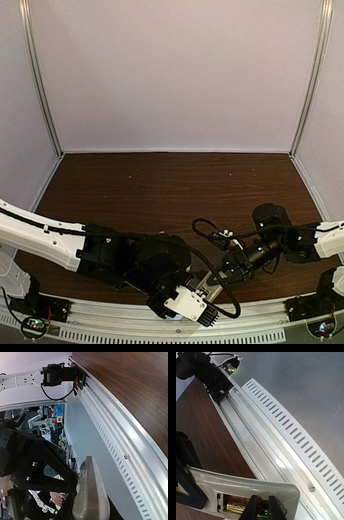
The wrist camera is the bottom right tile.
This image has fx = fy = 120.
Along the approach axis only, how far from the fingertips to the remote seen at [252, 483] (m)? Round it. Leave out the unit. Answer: 0.01
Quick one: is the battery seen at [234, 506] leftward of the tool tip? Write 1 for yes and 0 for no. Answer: 1
